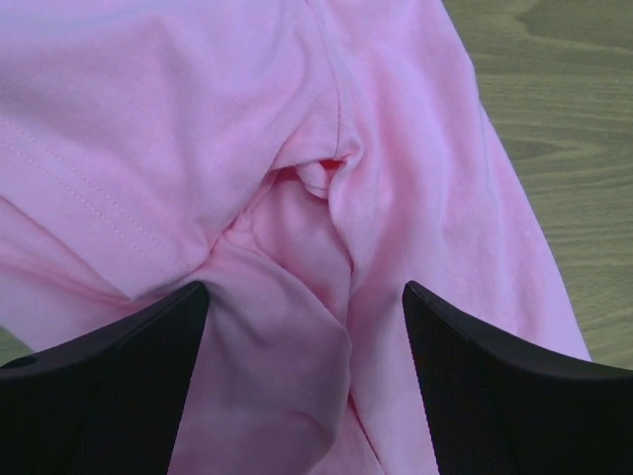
Q1. Estimate the left/right move needed to align the gripper with the pink cloth at [298, 155]. Report lengths in metres.
A1. left by 0.002

